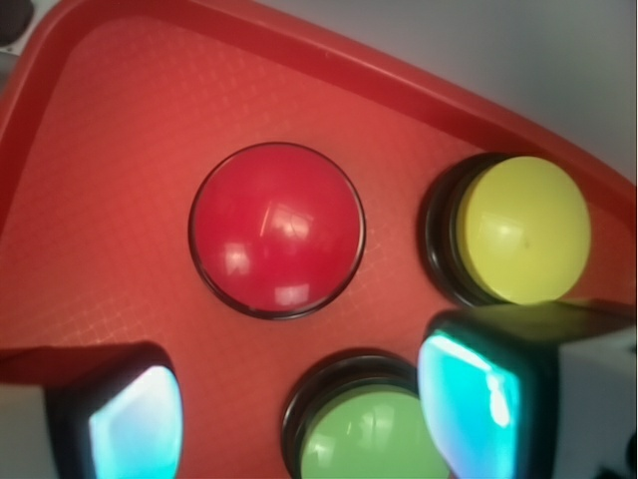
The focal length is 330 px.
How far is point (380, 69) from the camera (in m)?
0.165
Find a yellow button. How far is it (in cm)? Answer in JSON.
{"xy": [518, 231], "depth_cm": 14.4}
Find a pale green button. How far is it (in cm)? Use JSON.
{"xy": [363, 439], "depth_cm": 14.0}
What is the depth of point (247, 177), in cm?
13.8
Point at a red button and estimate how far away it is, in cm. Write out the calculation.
Location: (276, 231)
Endpoints: (189, 230), (363, 230)
Size in pixels = 363 - 189 = 174 px
True size ~ 7.6 cm
Distance = focal length * true size / size in pixels = 330 * 7.6 / 174 = 14.4 cm
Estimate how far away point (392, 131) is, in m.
0.178
